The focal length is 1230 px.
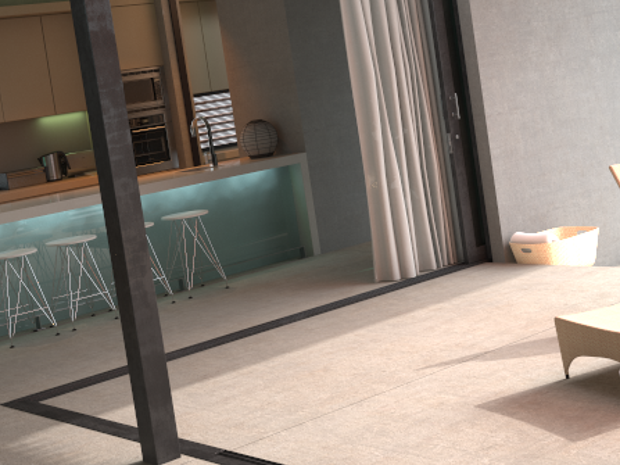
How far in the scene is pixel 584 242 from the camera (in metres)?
8.95

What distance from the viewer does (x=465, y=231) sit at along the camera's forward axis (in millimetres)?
9083

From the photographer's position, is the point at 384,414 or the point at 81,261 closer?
the point at 384,414

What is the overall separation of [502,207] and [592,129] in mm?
1234

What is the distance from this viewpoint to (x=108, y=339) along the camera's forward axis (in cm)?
835

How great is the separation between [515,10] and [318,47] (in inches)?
85.3

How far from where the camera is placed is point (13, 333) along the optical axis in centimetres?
858

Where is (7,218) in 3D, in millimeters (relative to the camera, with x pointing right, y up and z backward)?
(-2182, 105, -8924)

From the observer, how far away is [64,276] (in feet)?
29.4

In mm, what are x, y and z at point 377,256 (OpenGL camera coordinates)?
(495, -168, -8930)

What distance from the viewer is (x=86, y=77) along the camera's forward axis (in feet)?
17.1

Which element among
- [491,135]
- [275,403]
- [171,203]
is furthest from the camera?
[171,203]

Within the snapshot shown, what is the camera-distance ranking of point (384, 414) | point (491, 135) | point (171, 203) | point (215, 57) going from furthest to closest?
point (215, 57), point (171, 203), point (491, 135), point (384, 414)

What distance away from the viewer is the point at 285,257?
35.1 feet

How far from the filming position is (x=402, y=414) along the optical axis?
5639 millimetres

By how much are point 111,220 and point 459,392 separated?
1.85m

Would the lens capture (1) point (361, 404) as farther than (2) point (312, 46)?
No

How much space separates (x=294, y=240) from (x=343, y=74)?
1.55 m

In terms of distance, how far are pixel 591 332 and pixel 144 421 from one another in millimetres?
2017

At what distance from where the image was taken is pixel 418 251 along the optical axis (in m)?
9.10

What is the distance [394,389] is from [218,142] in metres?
7.71

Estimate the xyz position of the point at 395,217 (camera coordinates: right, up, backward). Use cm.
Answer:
(62, 11, -888)

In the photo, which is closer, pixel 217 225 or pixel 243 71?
pixel 217 225
